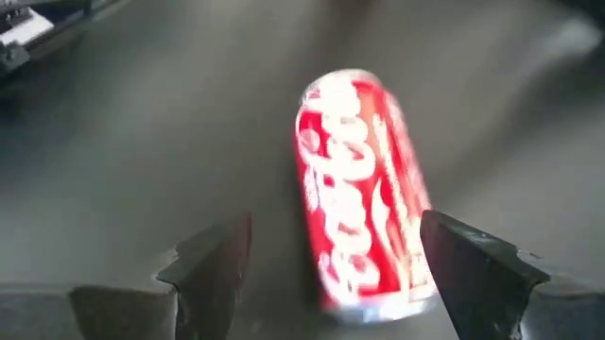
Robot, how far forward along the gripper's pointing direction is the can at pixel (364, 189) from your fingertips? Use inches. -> ~1.5 in
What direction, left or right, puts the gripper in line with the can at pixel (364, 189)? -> right
